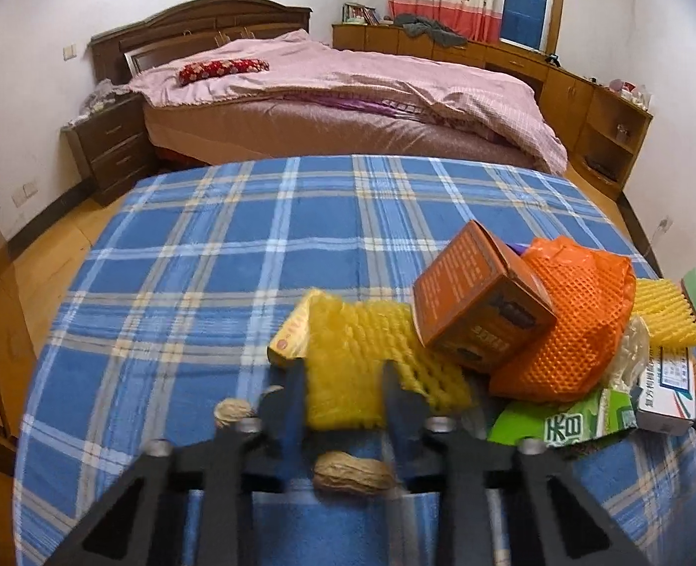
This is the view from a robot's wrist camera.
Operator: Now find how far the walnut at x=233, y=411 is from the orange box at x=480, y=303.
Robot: approx. 10.9cm
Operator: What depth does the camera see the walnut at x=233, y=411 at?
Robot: approx. 11.6cm
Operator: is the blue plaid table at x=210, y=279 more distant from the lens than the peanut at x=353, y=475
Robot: yep
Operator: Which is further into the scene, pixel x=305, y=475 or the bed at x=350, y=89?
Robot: the bed at x=350, y=89
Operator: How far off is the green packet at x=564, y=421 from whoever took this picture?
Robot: approx. 9.3cm
